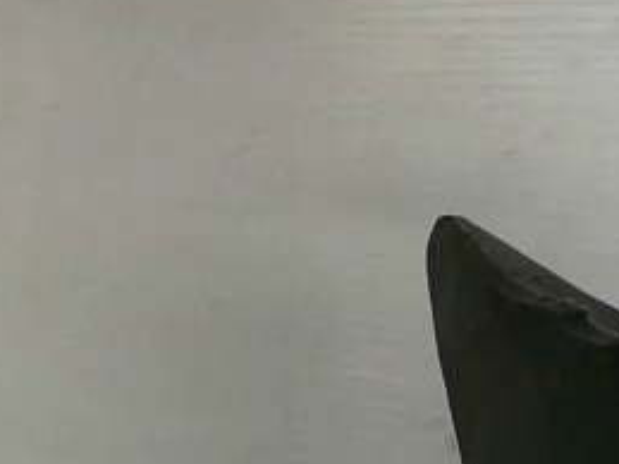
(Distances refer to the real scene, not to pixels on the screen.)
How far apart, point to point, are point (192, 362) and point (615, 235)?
13.7 centimetres
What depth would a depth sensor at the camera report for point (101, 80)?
30.6 centimetres
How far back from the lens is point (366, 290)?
29.8 centimetres
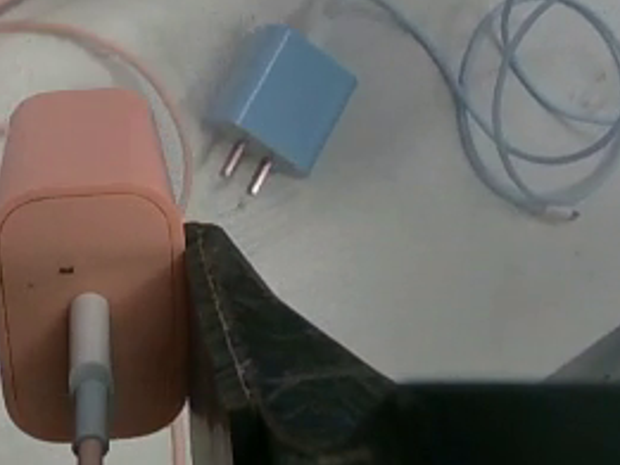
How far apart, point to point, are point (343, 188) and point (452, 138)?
5.8 centimetres
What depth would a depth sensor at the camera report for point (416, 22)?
39.9 centimetres
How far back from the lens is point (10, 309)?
12.8 centimetres
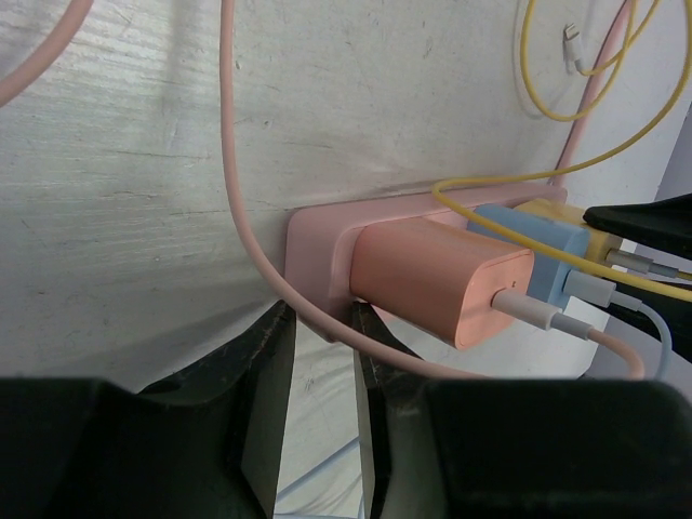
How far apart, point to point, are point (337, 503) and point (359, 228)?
18.6 centimetres
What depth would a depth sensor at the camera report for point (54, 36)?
8.9 centimetres
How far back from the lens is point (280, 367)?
12.0 centimetres
